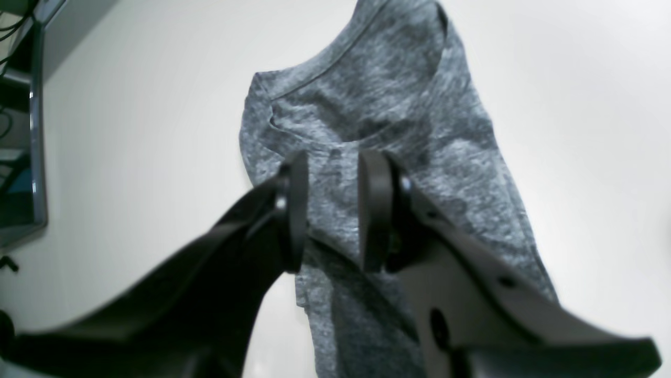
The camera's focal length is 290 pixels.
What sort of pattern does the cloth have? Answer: Mottled, heathered grey
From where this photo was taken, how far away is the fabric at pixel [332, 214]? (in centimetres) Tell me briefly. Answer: 19.9 cm or so.
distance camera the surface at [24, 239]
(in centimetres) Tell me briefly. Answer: 44.2 cm from the camera.
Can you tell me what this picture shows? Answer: A dark gripper with two fingers is held over a crumpled grey cloth on a pale surface, with part of a dark, metallic-looking object at the left edge.
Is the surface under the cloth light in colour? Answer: Yes, it is a pale, whitish surface.
